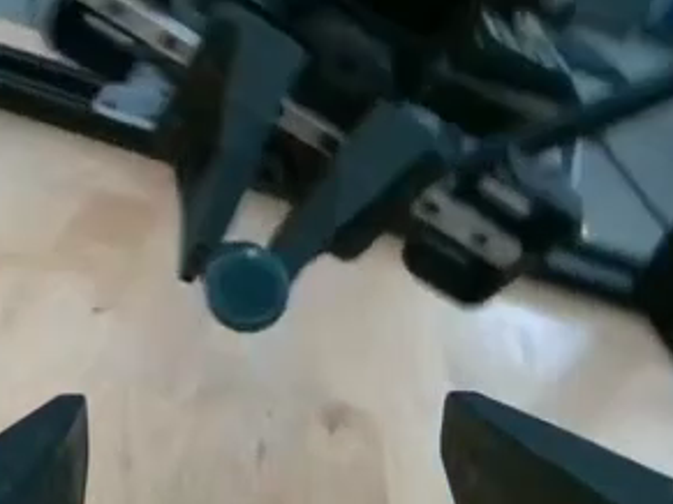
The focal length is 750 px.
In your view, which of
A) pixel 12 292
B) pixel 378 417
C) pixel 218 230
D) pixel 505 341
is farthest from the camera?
pixel 505 341

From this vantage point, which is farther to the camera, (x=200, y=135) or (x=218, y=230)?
(x=200, y=135)

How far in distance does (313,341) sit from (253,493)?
123 millimetres

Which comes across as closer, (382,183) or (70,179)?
(382,183)

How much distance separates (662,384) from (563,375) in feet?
0.269

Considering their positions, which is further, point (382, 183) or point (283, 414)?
point (283, 414)

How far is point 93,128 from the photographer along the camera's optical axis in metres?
0.515

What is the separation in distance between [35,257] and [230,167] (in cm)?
22.6

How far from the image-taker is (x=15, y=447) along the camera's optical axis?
8.0cm

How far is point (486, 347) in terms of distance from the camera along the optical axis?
1.590 feet

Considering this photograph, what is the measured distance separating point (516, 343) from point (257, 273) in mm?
369

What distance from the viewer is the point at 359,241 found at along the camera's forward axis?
0.248 m

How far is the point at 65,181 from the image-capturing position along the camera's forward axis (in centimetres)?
45.7

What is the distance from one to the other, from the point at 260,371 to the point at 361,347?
7.4 cm

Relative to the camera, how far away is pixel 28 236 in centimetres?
39.3

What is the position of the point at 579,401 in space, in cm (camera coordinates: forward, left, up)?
(47.4, -14.1, -8.9)

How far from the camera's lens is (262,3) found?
0.774 feet

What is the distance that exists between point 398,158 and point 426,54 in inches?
1.76

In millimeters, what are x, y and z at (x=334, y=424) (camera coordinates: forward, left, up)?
(367, 2, -84)

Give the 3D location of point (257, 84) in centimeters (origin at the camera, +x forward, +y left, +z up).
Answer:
(21.5, 2.3, 4.8)

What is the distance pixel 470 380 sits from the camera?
0.447m

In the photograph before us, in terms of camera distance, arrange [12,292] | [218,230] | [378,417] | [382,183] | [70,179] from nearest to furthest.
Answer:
[218,230] < [382,183] < [12,292] < [378,417] < [70,179]

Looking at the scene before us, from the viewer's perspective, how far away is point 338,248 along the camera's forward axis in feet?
0.821
